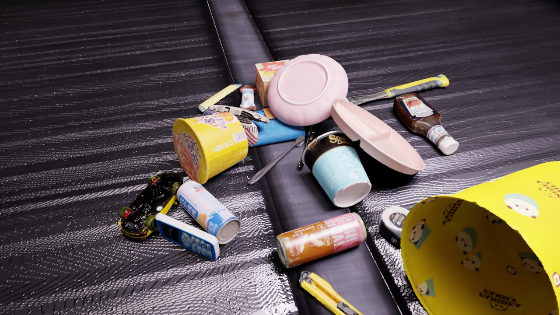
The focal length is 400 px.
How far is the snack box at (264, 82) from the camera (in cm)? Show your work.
Opposite edges: (285, 60), (264, 107)
Physical size parallel to the image plane ≈ 13.4 cm
Apparent size = √((285 - 264)² + (107 - 60)²) = 51 px
Depth = focal length · physical size / apparent size = 400 · 13.4 / 51 = 105.1 cm
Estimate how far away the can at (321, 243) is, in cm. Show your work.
Opposite edges: (277, 253), (364, 225)
Physical size parallel to the image plane ≈ 15.5 cm
Apparent size = √((364 - 277)² + (253 - 225)²) = 91 px
Depth = focal length · physical size / apparent size = 400 · 15.5 / 91 = 68.1 cm
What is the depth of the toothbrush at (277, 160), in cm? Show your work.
Opposite edges: (248, 184), (304, 137)
Physical size parallel to the image plane ≈ 15.8 cm
Apparent size = √((304 - 248)² + (184 - 137)²) = 73 px
Depth = focal length · physical size / apparent size = 400 · 15.8 / 73 = 86.6 cm
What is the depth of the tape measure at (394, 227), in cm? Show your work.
Opposite edges: (403, 207), (393, 246)
Physical size parallel to the image plane ≈ 7.2 cm
Apparent size = √((403 - 393)² + (246 - 207)²) = 40 px
Depth = focal length · physical size / apparent size = 400 · 7.2 / 40 = 72.0 cm
